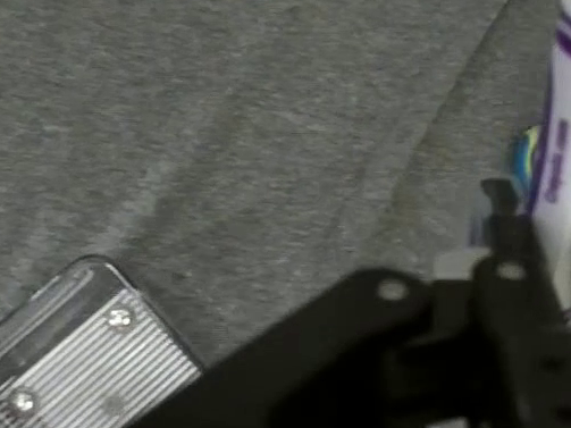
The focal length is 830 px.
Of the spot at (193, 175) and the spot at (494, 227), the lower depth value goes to the spot at (494, 227).
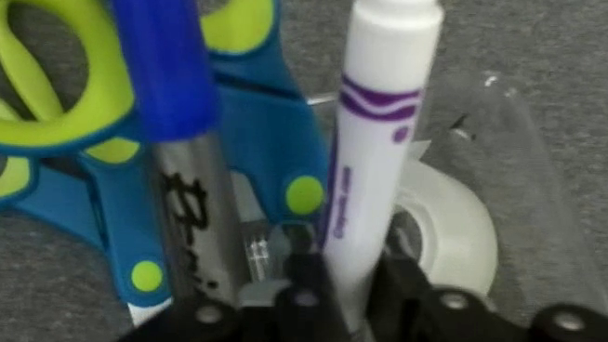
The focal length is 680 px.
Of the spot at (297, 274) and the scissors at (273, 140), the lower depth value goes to the spot at (297, 274).
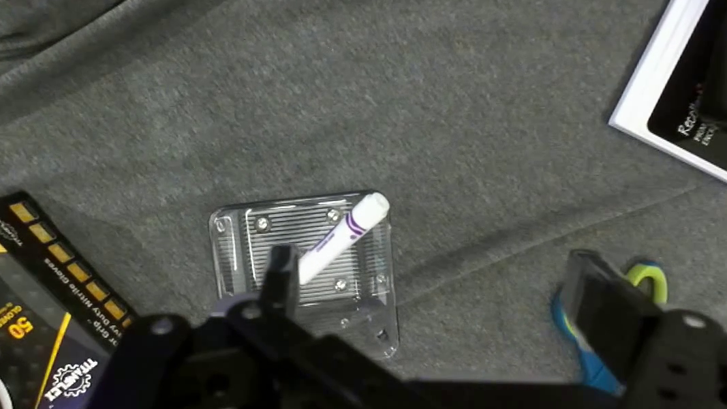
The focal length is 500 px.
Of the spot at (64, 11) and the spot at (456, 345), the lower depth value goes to the spot at (64, 11).
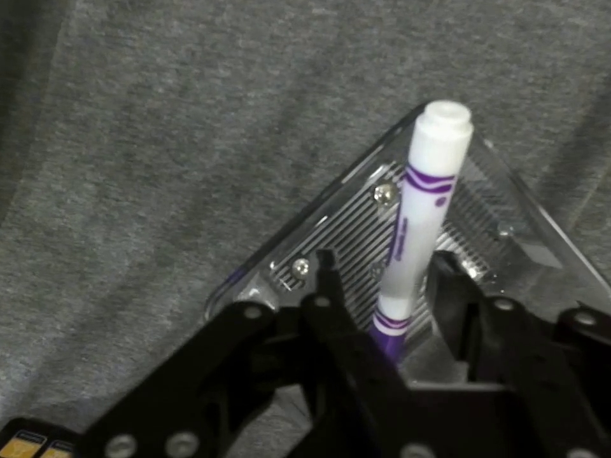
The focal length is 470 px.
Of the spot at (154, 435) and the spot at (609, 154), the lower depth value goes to the spot at (154, 435).
